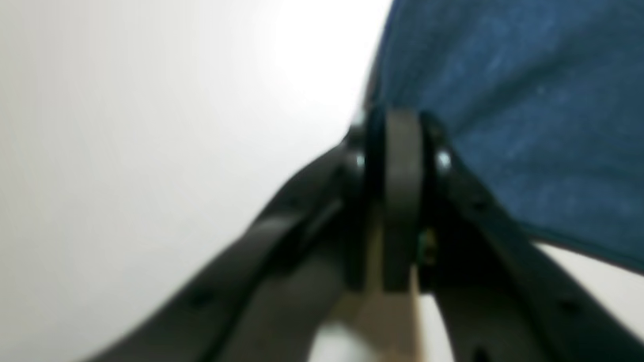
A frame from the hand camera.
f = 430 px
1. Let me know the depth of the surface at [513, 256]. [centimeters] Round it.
Around 7 cm
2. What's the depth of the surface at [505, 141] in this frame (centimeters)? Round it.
Around 13 cm
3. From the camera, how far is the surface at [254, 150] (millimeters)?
Around 137 mm
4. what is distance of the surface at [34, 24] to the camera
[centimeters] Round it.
Around 14 cm
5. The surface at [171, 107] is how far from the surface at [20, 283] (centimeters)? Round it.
Around 6 cm
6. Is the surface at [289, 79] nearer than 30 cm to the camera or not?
Yep
